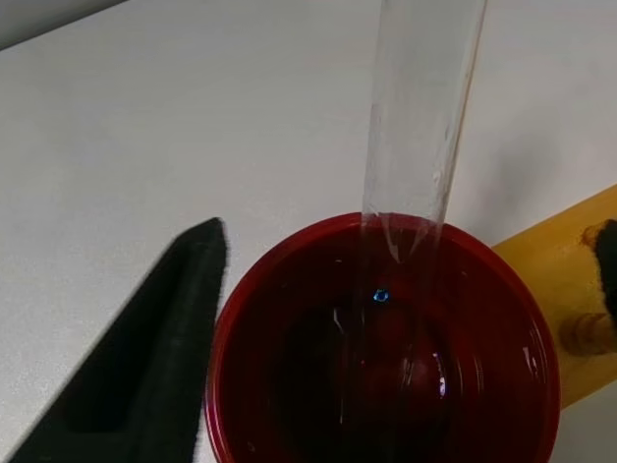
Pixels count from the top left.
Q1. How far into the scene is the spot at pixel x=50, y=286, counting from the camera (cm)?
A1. 24.3 centimetres

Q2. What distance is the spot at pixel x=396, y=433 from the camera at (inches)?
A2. 7.0 inches

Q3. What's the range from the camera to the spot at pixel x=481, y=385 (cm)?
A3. 16.6 centimetres

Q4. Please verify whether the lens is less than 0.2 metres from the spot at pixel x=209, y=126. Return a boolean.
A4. false

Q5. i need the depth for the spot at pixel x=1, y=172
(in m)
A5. 0.254 metres

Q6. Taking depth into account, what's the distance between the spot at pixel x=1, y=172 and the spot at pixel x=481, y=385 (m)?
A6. 0.197 metres

